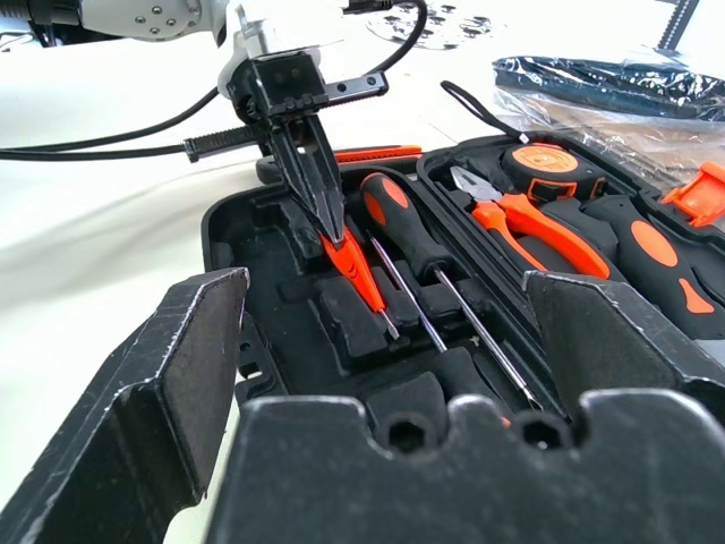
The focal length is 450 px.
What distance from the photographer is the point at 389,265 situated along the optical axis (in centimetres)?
25.5

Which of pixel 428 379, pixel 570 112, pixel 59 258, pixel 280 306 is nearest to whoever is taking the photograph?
pixel 428 379

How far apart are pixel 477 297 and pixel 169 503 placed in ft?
0.639

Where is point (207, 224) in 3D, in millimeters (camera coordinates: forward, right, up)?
(258, -86, 25)

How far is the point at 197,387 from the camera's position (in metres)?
0.069

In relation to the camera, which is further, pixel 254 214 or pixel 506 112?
pixel 506 112

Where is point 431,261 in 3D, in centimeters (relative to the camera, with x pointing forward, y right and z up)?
(25.0, 4.1, 0.5)

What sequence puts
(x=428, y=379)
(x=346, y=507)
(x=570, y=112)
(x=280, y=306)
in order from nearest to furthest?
(x=346, y=507) → (x=428, y=379) → (x=280, y=306) → (x=570, y=112)

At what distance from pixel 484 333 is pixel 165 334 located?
184 millimetres

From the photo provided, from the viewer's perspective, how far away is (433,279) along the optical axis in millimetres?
253

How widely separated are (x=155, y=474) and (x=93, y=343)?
8.25 inches

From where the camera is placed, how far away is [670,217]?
0.280 metres

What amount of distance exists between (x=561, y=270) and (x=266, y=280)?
0.556 feet

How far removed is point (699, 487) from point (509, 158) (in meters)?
0.311

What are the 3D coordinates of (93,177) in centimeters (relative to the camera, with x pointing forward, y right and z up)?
(35.2, -20.8, 7.3)

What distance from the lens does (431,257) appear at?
0.250m

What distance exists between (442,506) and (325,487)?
0.037ft

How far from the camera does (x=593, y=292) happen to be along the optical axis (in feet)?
0.249

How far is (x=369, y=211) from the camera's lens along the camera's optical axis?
290 millimetres

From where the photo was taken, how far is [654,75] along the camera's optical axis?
1.254 ft

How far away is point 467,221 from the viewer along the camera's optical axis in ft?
0.899
